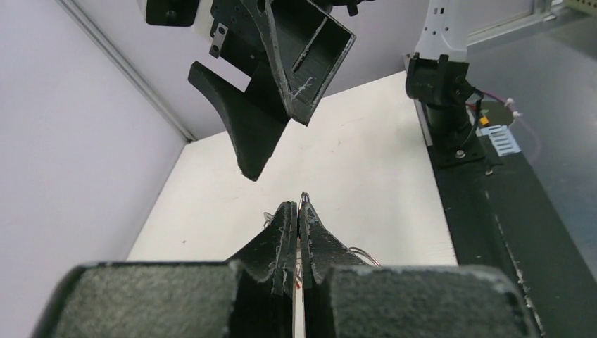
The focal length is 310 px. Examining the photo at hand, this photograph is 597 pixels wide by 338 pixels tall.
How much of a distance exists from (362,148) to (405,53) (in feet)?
1.046

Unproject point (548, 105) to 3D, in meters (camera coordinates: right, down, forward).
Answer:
(0.403, -0.110, 0.494)

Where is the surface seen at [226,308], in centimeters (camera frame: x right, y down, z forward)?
(-0.8, 1.4, 3.2)

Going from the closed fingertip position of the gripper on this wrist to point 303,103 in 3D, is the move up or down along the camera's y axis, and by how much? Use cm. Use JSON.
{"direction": "up", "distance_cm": 6.1}

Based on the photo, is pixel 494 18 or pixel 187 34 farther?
pixel 187 34

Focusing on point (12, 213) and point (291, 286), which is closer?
point (291, 286)

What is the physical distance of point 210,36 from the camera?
0.876 ft

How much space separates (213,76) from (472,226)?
377 mm

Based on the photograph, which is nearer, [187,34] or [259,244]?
[259,244]

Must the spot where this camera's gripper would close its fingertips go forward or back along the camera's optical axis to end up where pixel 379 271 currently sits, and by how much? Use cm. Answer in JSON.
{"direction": "back", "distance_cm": 11.6}

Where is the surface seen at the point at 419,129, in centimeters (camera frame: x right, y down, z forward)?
(22.3, -8.2, 58.0)

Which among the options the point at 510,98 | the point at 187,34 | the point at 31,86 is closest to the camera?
the point at 510,98

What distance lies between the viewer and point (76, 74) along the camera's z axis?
727 mm

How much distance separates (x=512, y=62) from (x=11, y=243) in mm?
1006

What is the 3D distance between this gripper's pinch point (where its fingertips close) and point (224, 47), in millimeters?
189

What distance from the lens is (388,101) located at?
2.235ft

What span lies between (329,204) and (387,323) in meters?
0.531

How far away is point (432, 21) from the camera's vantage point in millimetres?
442

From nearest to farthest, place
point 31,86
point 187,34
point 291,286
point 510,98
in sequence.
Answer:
point 291,286, point 510,98, point 31,86, point 187,34

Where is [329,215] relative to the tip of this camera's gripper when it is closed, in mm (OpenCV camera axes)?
(49, 57, 393)

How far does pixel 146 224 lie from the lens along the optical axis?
2.617ft

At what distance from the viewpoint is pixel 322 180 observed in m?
0.608

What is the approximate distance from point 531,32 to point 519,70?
0.127 m

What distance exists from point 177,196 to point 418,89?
0.647 metres

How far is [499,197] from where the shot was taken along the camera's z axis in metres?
0.423

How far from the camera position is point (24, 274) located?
1.829ft

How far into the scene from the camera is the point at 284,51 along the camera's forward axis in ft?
0.648
